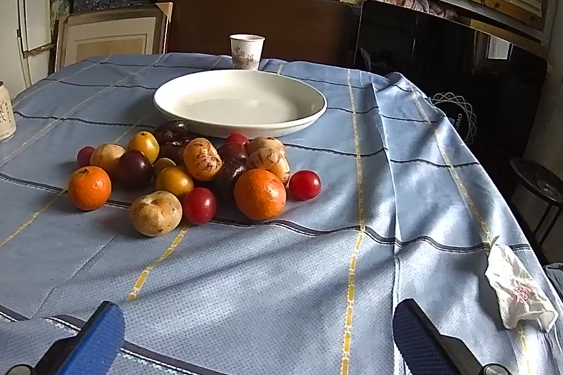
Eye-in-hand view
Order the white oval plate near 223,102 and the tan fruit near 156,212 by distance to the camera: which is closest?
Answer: tan fruit
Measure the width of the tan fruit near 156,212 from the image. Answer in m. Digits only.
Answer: 0.04
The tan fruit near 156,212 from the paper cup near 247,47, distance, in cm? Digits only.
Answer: 50
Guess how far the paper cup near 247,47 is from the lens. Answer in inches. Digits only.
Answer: 25
